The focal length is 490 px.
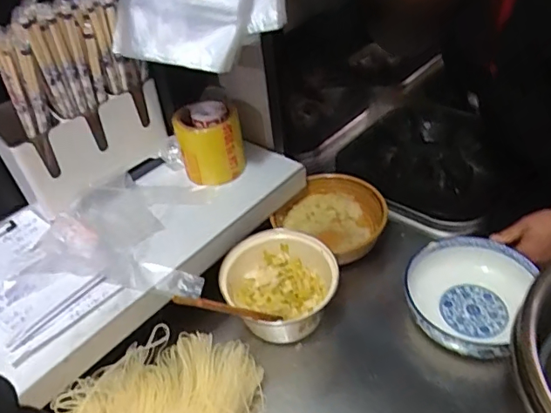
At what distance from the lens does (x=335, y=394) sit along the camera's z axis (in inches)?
24.01

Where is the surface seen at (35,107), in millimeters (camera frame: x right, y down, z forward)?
(-313, -129, 645)

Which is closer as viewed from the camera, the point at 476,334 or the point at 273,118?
the point at 476,334

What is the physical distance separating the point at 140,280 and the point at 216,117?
25.5 cm

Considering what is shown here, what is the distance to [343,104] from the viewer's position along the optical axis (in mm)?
1038

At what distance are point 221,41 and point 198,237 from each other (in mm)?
271

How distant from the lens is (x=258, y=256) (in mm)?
704

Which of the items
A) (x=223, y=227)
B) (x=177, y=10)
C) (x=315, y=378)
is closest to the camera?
(x=177, y=10)

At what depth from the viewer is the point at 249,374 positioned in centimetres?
58.7

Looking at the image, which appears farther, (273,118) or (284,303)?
(273,118)

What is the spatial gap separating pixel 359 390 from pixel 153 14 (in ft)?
1.701

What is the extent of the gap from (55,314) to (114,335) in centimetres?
7.4

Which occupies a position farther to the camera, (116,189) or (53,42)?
(116,189)

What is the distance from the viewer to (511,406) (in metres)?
0.584

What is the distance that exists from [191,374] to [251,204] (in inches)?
10.37

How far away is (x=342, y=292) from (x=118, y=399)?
329mm

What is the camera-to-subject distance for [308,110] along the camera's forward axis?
1059 mm

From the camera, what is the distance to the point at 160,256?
671 millimetres

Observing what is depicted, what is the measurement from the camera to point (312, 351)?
0.654 m

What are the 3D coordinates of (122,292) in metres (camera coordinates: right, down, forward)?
(-0.191, 0.107, 0.616)

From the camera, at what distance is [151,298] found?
0.619 metres

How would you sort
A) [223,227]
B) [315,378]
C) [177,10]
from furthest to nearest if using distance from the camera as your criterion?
[223,227] > [315,378] > [177,10]

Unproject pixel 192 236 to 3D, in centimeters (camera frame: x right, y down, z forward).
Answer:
(-11.7, 4.2, 69.8)
